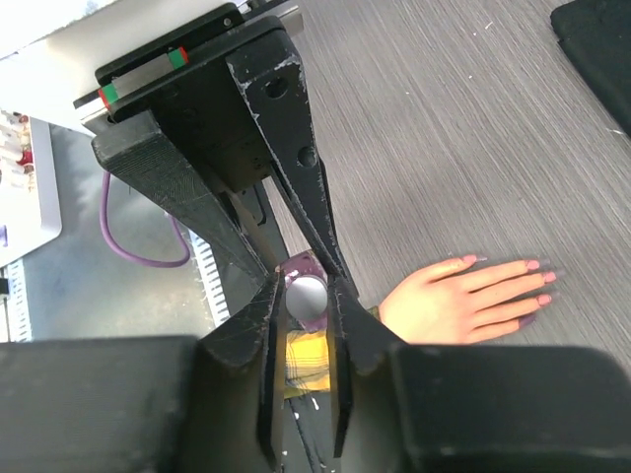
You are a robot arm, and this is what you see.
<question>Please identify which of pixel 100,117 and pixel 353,86 is nearest the camera. Answer in a sentence.</question>
<answer>Pixel 100,117 sits closer.</answer>
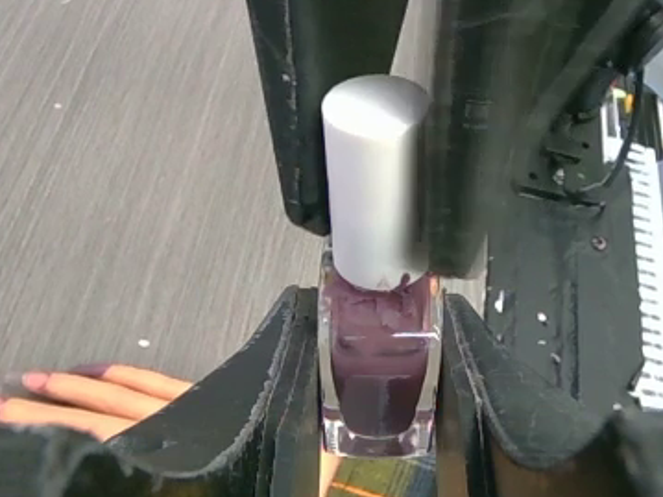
<question>Please identify which of pixel 634,37 and pixel 294,19 is nearest the camera. Answer in a sentence.</question>
<answer>Pixel 294,19 sits closer.</answer>
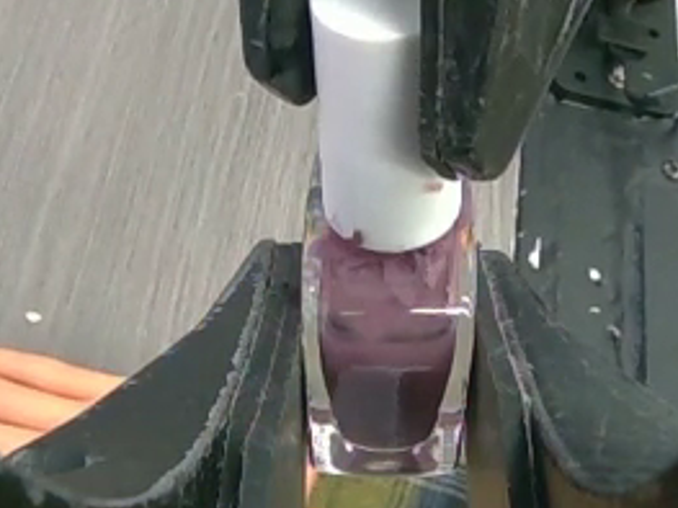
<question>Please identify which of pixel 607,295 and pixel 439,341 is nearest the camera. Answer in a sentence.</question>
<answer>Pixel 439,341 sits closer.</answer>
